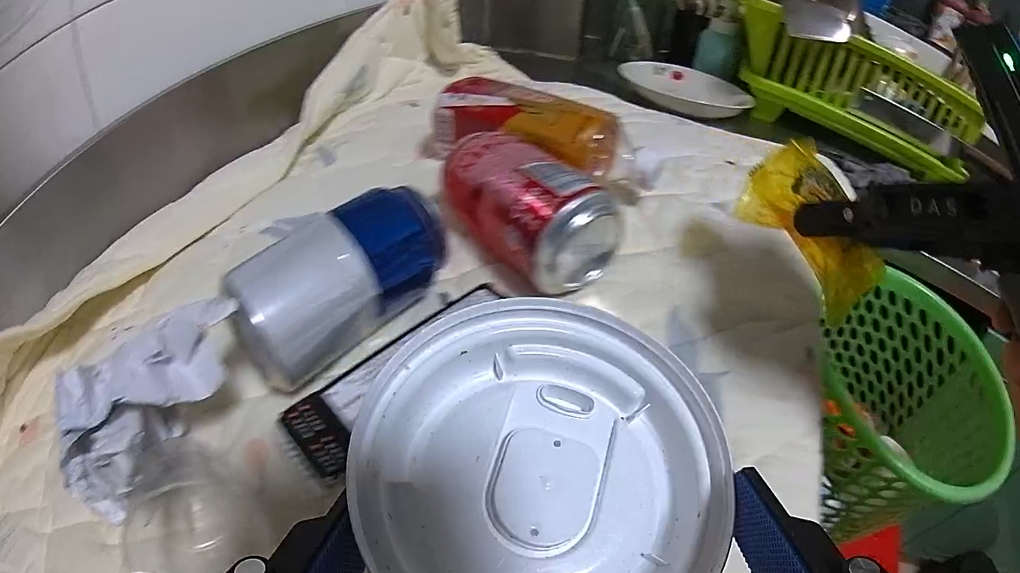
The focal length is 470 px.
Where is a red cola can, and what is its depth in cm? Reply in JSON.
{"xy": [535, 211], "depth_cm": 22.4}
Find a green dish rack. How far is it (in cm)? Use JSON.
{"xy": [811, 79], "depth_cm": 48.4}
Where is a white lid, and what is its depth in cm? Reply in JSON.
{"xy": [544, 486], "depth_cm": 11.1}
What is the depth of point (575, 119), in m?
0.296
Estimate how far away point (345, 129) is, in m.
0.400
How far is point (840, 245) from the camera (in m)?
0.201
